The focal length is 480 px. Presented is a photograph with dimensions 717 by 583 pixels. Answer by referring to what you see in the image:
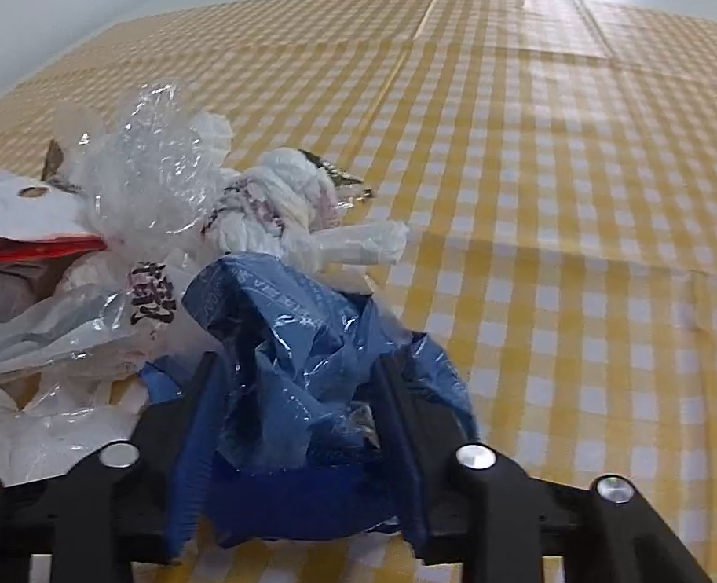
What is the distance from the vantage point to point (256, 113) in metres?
0.337

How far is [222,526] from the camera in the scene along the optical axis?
0.361 feet

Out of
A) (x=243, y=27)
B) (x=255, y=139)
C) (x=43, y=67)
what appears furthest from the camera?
(x=43, y=67)

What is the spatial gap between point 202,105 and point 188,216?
0.780ft

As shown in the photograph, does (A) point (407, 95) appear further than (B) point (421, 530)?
Yes

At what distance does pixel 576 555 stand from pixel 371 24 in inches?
20.43

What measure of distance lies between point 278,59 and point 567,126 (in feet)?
0.912

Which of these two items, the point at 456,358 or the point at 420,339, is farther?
the point at 456,358

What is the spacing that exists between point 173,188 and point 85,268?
6.2cm

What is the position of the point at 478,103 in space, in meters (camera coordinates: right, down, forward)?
(0.087, -0.130, 0.315)

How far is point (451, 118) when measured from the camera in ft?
0.989

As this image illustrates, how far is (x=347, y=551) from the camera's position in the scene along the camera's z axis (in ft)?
0.437

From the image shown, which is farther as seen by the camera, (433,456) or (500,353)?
(500,353)

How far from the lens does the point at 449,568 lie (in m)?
0.126

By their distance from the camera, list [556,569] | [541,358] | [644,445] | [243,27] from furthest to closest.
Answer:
1. [243,27]
2. [541,358]
3. [644,445]
4. [556,569]

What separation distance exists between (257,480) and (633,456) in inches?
4.94

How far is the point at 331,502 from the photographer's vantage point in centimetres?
10.2

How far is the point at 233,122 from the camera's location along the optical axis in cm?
33.1

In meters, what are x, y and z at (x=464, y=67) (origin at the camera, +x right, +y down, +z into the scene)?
(0.092, -0.180, 0.360)

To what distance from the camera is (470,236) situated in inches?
8.76

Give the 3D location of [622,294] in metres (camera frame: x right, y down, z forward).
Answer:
(0.115, 0.003, 0.188)

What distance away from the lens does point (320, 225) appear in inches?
7.50

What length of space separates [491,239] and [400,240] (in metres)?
0.057
